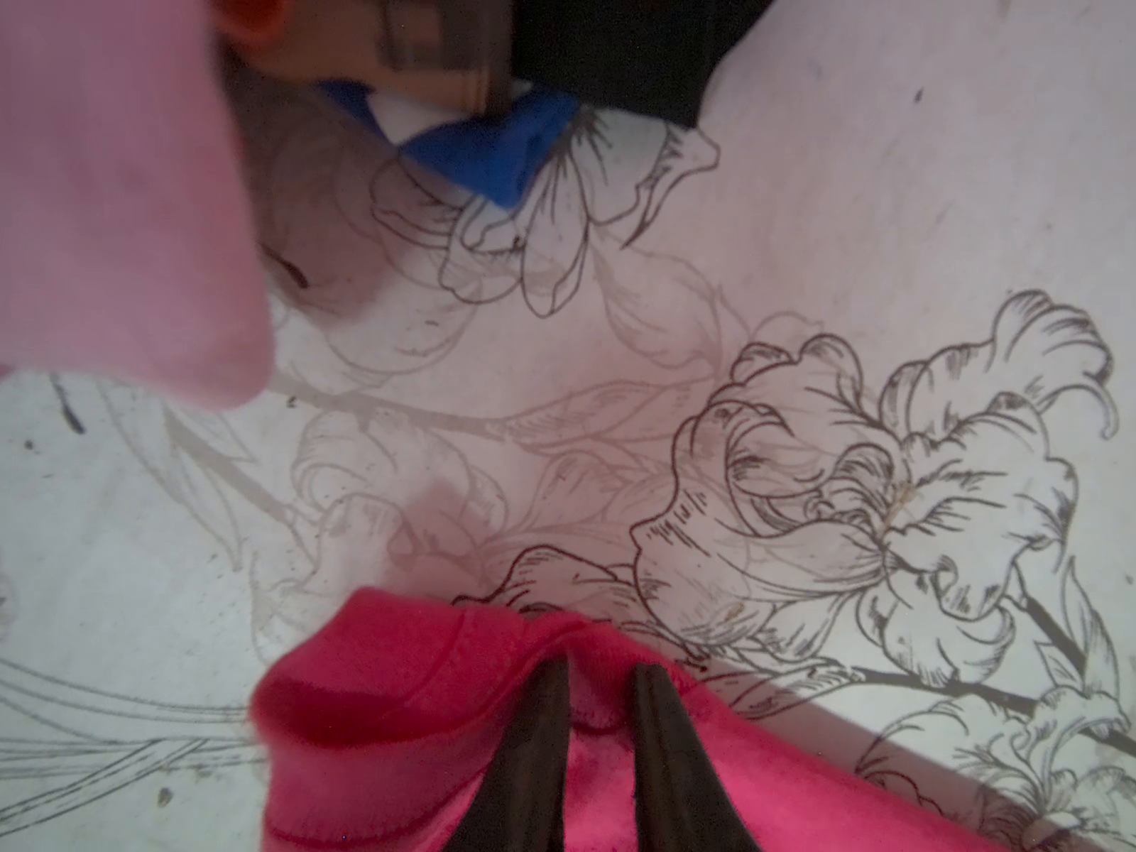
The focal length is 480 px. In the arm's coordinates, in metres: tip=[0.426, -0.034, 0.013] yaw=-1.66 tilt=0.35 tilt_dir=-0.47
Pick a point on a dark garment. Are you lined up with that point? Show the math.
Dark garment: pixel (632, 55)
Spot straight below the gripper: (606, 688)
Offset right in the picture: about 0.002 m
Offset up in the picture: about 0.102 m
Picture right, in the arm's axes = (cos(yaw), sin(yaw)) = (cos(-1.66), sin(-1.66)) = (-0.089, -0.996)
Picture up, in the arm's axes = (-sin(yaw), cos(yaw)) = (0.996, -0.089)
Move = offset right * picture right + offset up * picture up = 0.002 * (-0.089, -0.996) + 0.102 * (0.996, -0.089) = (0.101, -0.011) m
New position = tip + move = (0.426, -0.034) + (0.101, -0.011) = (0.527, -0.045) m
Distance to move = sqrt(0.101^2 + (-0.011)^2) = 0.102 m
Lined up (within 0.02 m)? 0.102 >= 0.02, so no
